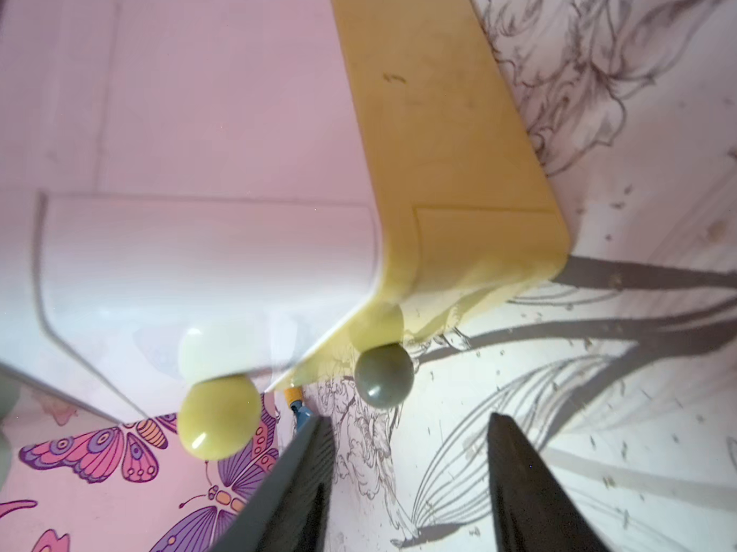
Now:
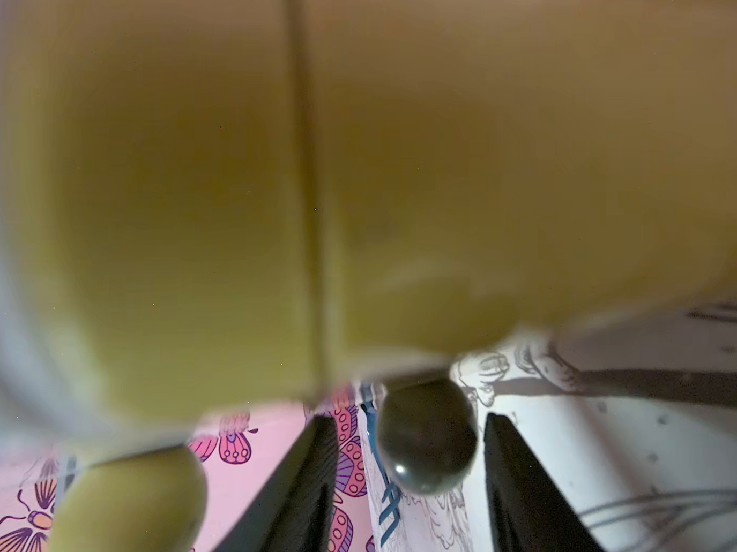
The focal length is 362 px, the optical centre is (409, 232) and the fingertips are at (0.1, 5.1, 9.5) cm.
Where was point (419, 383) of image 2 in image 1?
[385, 342]
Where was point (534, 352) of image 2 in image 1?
[445, 331]
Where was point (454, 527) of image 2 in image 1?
[380, 476]
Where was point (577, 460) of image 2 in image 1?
[465, 387]
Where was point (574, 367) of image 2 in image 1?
[466, 335]
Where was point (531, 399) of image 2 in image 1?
[442, 360]
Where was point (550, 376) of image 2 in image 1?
[454, 344]
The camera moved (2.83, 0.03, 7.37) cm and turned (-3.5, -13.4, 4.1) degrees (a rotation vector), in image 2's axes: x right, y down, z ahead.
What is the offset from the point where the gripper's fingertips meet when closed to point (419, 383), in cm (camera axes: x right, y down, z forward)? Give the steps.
In image 1: (385, 342)
Lens distortion: small
Without the rotation = (385, 342) rotated by (3.5, 13.4, -4.1) degrees = (477, 318)
Shift in y = 318 - 383 = -65 px
Pixels from centre = 318 - 232 = 86 px
Depth = (focal length * move down - pixels from centre * move ahead) / shift = (362 * 0.03 - 86 * 7.37) / (-65) = (10.86 - 633.82) / (-65) = -622.96 / (-65) = 9.6 cm
Right of the camera ~ 0.3 cm
Down from the camera ~ 3.7 cm
From the fingertips = (right, down, depth) - fingertips = (0.3, 3.7, 9.6) - (0.1, 5.1, 9.5) = (0.2, -1.4, 0.1) cm
Between the fingers? maybe
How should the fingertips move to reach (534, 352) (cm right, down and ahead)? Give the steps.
In image 1: (445, 331)
Lens distortion: small
Without the rotation = (445, 331) rotated by (3.5, 13.4, -4.1) degrees = (540, 306)
Shift in y = 306 - 352 = -46 px
Pixels from centre = 306 - 232 = 74 px
Depth = (focal length * move down - pixels from centre * move ahead) / shift = (362 * 0.03 - 74 * 7.37) / (-46) = (10.86 - 545.38) / (-46) = -534.52 / (-46) = 11.6 cm
Right of the camera ~ 4.0 cm
Down from the camera ~ 3.6 cm
From the fingertips = (right, down, depth) - fingertips = (4.0, 3.6, 11.6) - (0.1, 5.1, 9.5) = (3.9, -1.5, 2.1) cm
Between the fingers? no
